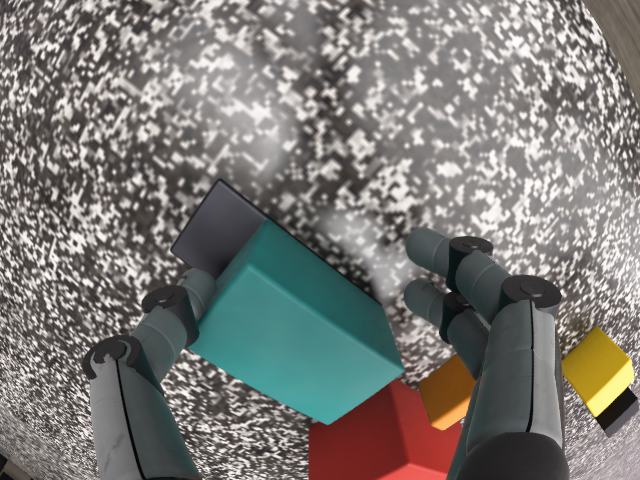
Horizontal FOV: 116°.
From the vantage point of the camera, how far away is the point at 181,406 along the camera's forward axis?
0.203 m

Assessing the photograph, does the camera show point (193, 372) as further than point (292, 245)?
Yes

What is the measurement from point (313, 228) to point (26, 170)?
0.185m

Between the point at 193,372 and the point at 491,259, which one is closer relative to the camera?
the point at 491,259

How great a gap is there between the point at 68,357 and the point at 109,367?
20.4cm

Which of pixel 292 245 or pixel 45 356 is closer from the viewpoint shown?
pixel 292 245

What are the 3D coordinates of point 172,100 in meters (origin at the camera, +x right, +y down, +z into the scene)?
(-0.069, -0.065, 0.127)

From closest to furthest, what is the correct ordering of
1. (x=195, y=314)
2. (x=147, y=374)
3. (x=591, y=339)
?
(x=147, y=374), (x=195, y=314), (x=591, y=339)

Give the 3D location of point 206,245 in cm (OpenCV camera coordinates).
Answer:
(-5.7, 0.3, 15.3)

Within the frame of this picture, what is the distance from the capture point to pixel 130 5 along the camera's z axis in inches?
4.19

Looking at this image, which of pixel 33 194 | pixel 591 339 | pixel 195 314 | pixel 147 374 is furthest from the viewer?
pixel 591 339

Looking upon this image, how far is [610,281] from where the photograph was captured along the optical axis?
0.173 m

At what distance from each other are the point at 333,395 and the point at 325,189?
9.3cm

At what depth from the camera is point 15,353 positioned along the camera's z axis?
19.2cm

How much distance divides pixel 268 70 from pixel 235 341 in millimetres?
115

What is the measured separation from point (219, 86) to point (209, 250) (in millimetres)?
80

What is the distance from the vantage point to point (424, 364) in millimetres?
189

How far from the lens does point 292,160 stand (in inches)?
5.52

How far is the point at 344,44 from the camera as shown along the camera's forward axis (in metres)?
0.121

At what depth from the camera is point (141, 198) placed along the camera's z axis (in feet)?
0.473

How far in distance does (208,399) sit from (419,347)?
0.151 meters

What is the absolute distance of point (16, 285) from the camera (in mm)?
163

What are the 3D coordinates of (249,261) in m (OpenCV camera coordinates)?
(-0.024, 0.007, 0.104)
